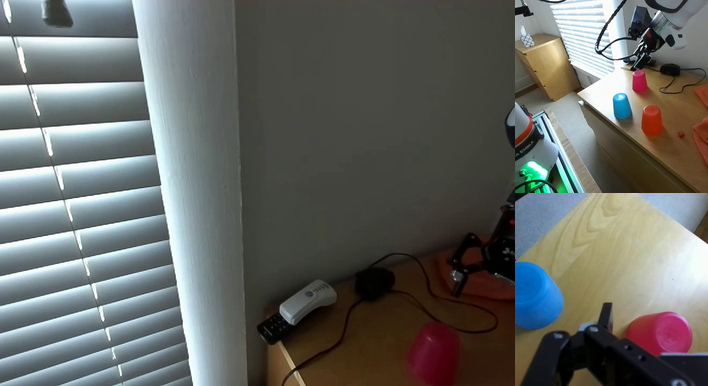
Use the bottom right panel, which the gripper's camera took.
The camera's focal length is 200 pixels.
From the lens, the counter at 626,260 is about 34.3 centimetres away.
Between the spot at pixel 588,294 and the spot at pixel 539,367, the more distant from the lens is the spot at pixel 588,294.
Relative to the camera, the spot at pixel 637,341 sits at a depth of 25.7 centimetres.
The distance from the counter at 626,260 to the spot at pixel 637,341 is 14.7 centimetres.
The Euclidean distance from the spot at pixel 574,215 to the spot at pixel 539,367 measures 31.3 centimetres.
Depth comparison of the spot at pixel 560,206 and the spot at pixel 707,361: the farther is the spot at pixel 560,206.
